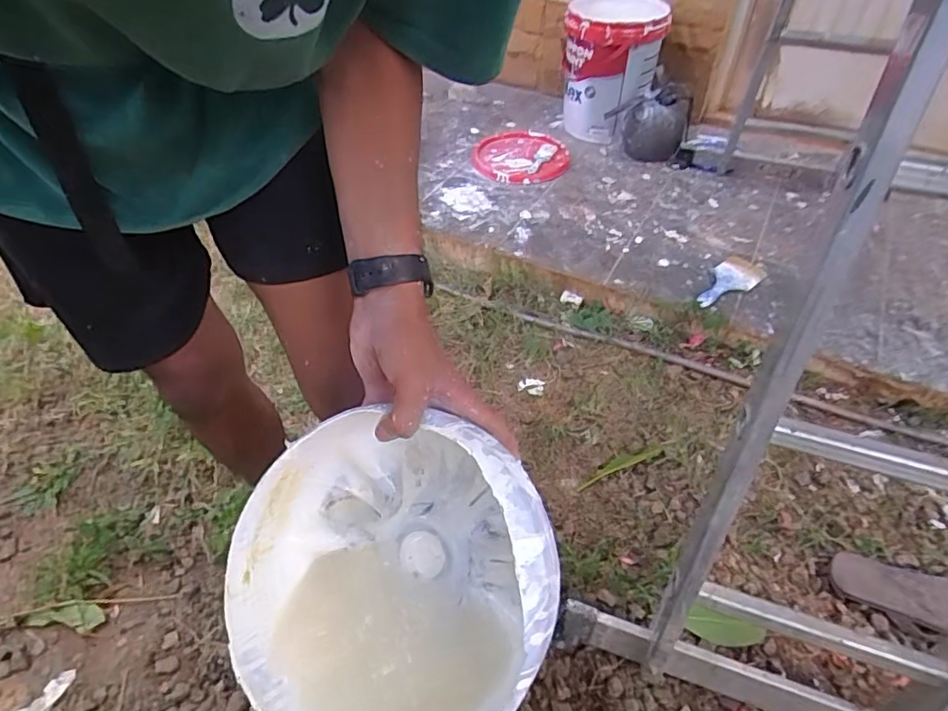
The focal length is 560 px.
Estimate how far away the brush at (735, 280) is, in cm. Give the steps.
Edges: (700, 307), (760, 265)
True size across the view ≈ 17.7 cm
Size in pixels = √((760 - 700)² + (307 - 265)²) = 73 px
Depth = focal length × true size / size in pixels = 560 × 17.7 / 73 = 135.8 cm
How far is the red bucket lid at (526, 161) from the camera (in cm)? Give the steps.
Edges: (470, 157), (570, 157)
True size across the view ≈ 31.9 cm
Size in pixels = 570 - 470 = 100 px
Depth = focal length × true size / size in pixels = 560 × 31.9 / 100 = 178.6 cm
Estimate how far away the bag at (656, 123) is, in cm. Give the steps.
Edges: (661, 87), (661, 162)
True size across the view ≈ 23.1 cm
Size in pixels = 162 - 87 = 75 px
Depth = focal length × true size / size in pixels = 560 × 23.1 / 75 = 172.5 cm
